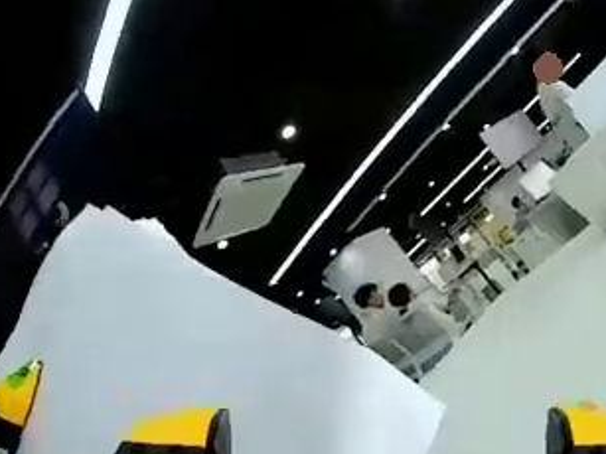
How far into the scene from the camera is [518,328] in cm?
54.5

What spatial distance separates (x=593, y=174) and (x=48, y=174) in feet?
3.500

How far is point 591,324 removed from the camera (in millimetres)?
307

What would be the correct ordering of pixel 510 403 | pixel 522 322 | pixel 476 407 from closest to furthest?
pixel 510 403 < pixel 476 407 < pixel 522 322

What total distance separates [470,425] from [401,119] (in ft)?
14.452

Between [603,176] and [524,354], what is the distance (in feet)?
1.305

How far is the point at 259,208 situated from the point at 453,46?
2583 mm

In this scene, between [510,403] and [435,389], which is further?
[435,389]

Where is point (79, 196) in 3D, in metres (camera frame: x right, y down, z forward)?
(-0.458, -0.060, 0.758)

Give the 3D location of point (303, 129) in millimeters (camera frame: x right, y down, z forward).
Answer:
(-16, -920, 3870)

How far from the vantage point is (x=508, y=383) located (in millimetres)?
352

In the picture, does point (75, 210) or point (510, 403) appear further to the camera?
point (75, 210)

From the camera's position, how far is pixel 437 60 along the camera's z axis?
3959 millimetres

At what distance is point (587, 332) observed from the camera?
0.297m

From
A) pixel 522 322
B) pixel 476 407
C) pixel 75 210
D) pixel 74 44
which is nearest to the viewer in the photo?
pixel 476 407

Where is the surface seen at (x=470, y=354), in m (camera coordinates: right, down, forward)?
(0.278, 0.219, 0.641)

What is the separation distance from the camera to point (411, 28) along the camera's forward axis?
133.36 inches

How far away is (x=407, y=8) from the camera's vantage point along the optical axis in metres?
3.150

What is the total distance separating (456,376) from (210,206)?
3001mm

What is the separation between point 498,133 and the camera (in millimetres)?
2943

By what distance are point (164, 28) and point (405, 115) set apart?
2.908 metres

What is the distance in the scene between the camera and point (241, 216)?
3.817 m
